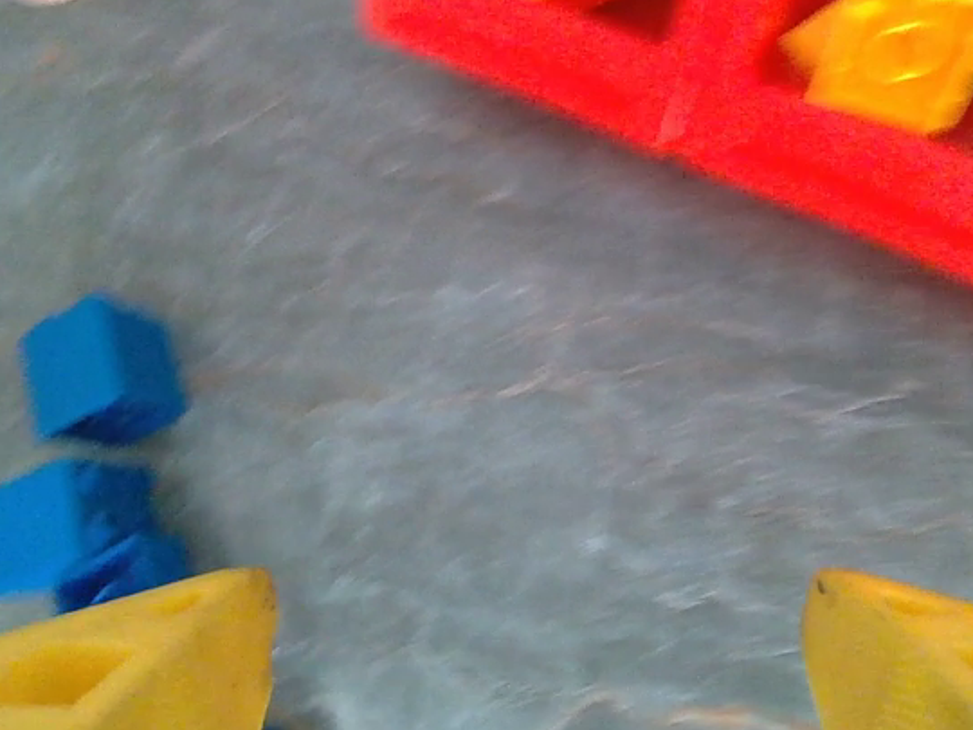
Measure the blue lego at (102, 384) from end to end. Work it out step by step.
Physical size ≈ 5.0 cm
Edge pixels: (81, 301), (118, 444)
Size in pixels = √((118 − 81)² + (444 − 301)²) = 148 px
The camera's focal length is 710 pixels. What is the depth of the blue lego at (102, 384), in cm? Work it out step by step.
Distance from the camera = focal length × physical size / size in pixels = 710 × 5.0 / 148 = 24.0 cm
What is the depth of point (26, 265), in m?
0.281
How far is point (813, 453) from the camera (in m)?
0.202
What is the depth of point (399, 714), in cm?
20.5
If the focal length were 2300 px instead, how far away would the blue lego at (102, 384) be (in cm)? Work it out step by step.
Distance from the camera = focal length × physical size / size in pixels = 2300 × 5.0 / 148 = 77.7 cm
